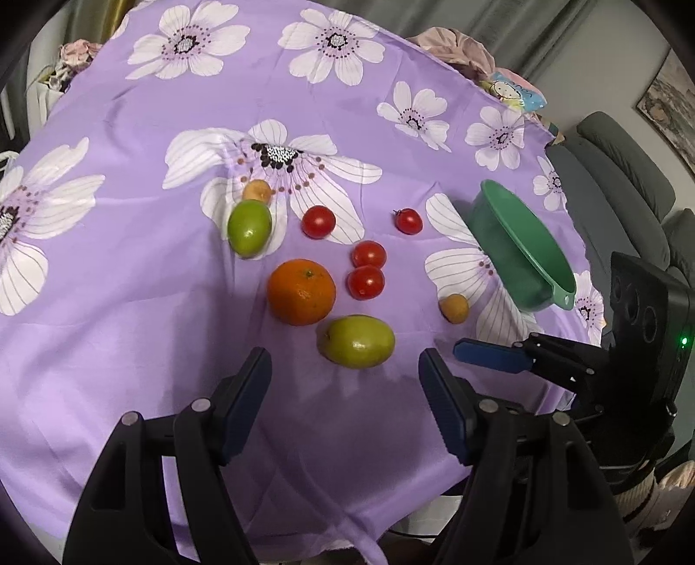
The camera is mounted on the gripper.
What is the real-world size of the green fruit at pixel (355, 342) at its longest? A rough figure will do. Reply in plain English.
Answer: I'd put the green fruit at pixel (355, 342) at 5 centimeters.
The green fruit at pixel (355, 342): how wide? A rough figure will do. Reply in plain English.
Answer: Probably around 3 centimeters.
I'm wondering whether the orange is less wide than 6 centimeters. Write 1 for yes and 0 for no.
Answer: 1
Please give distance of the orange at pixel (300, 287) from the small tan fruit at pixel (455, 307). A rough figure will do. Reply in plain English.
Answer: Roughly 15 centimeters in a straight line.
How far off is the green fruit at pixel (355, 342) from whoever took this picture? A rough figure will do. Reply in plain English.
Answer: Looks like 15 centimeters.
Depth estimate for the small tan fruit at pixel (455, 307), please. A rough figure will do. Reply in plain English.
Answer: Approximately 23 centimeters.
